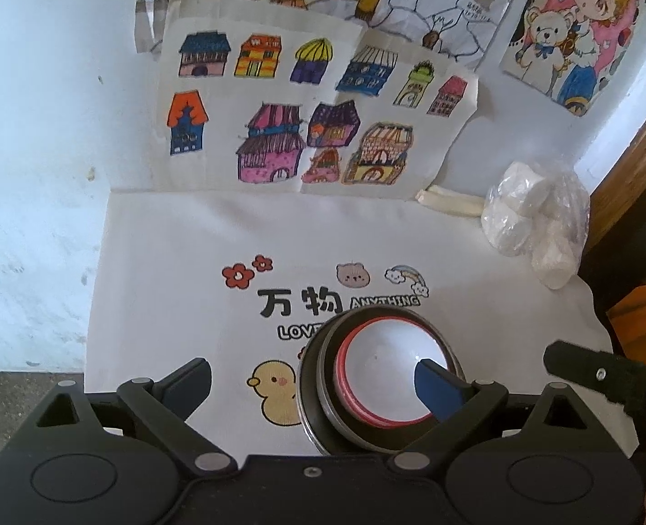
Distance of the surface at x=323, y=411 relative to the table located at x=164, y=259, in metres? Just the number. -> 0.220
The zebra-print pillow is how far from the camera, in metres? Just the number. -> Not in the image
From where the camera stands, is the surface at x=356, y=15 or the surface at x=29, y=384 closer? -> surface at x=356, y=15
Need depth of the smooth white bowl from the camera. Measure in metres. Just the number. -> 0.248
